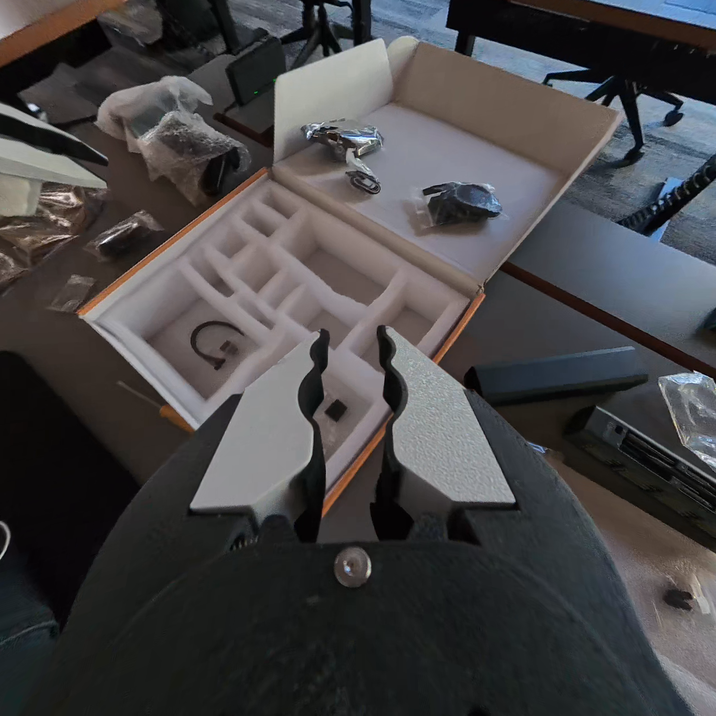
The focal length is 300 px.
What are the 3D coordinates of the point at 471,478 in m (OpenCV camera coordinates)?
(0.026, 0.028, 0.069)

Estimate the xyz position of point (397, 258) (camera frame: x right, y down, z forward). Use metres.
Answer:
(0.045, -0.114, 0.345)

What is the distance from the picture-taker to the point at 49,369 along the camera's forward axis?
1.289ft

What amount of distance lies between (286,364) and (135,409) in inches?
14.39

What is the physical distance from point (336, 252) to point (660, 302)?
438 millimetres

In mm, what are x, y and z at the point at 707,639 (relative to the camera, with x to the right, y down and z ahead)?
(310, 249, 266)

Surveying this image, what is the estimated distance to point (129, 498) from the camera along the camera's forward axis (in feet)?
1.045

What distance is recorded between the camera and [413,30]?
6.513 ft

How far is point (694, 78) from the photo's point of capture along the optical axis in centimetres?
75.9

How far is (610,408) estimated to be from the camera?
0.349 metres

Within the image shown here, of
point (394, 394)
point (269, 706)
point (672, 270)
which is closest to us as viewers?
point (269, 706)

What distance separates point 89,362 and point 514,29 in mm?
1373

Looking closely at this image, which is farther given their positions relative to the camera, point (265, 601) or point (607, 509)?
point (607, 509)

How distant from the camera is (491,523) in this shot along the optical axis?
6.0 cm

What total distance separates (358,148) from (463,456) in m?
0.445

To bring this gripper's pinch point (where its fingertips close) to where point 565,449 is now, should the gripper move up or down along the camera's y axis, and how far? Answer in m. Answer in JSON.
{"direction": "down", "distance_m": 0.114}

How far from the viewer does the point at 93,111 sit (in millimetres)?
1789

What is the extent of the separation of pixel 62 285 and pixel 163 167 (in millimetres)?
234

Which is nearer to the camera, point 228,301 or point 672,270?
point 228,301

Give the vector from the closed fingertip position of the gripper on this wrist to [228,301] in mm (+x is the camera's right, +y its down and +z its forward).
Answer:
(-146, -52, 190)

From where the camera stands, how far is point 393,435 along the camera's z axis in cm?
8.0

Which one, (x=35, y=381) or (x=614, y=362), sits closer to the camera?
(x=614, y=362)

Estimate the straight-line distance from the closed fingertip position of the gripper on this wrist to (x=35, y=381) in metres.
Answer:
0.464

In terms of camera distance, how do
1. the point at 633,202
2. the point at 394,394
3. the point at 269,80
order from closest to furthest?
the point at 394,394 < the point at 269,80 < the point at 633,202

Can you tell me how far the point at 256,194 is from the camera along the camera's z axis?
39.6cm

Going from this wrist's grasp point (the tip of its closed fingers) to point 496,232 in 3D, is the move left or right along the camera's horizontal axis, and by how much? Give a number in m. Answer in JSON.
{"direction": "right", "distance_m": 0.168}

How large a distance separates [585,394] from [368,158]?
41.0 centimetres
